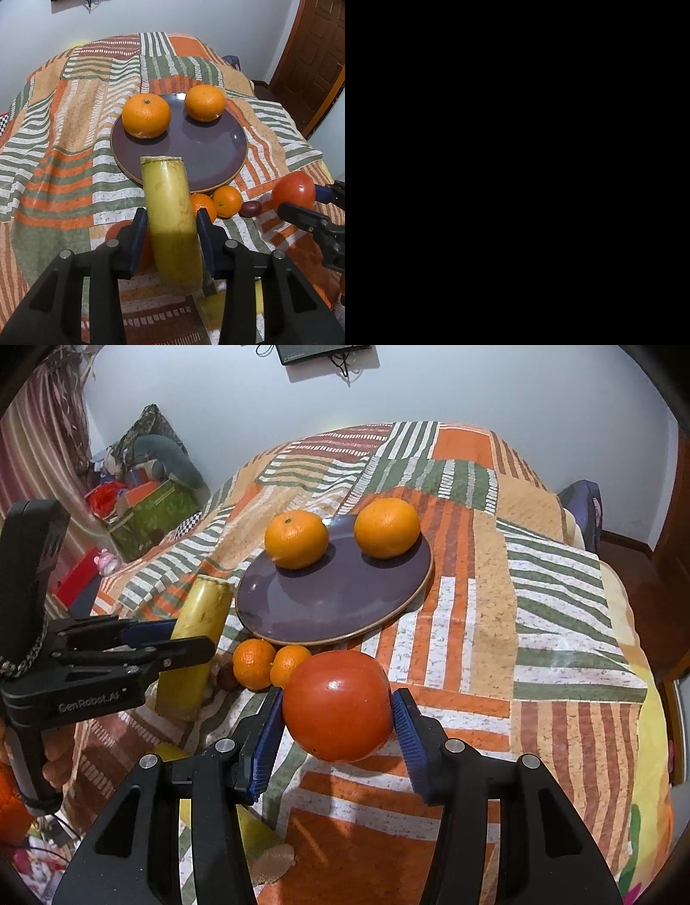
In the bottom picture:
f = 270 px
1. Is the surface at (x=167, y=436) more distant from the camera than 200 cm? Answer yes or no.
No.
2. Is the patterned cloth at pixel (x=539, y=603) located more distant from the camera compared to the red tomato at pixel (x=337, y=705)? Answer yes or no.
Yes.
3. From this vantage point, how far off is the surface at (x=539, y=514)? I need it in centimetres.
27.7 cm.
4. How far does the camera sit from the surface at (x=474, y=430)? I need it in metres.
0.399 m.
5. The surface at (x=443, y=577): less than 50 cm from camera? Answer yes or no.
Yes.
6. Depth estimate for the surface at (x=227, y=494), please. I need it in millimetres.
492 mm.
